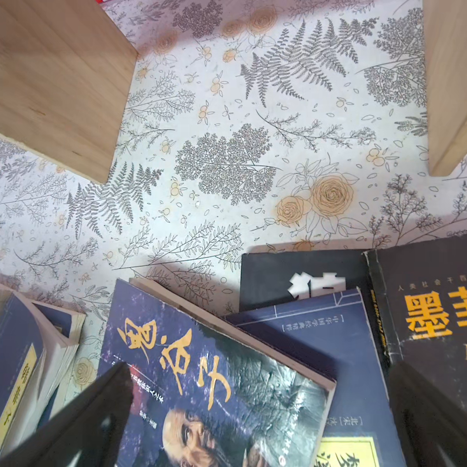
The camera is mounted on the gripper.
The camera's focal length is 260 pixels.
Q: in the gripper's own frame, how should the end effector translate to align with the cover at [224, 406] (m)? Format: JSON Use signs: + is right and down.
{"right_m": -0.028, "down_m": 0.112}
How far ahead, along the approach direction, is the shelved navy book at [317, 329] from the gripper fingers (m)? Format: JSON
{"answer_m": 0.089}
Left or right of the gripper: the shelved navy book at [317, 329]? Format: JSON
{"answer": "right"}
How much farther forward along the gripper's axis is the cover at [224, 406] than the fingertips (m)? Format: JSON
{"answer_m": 0.058}
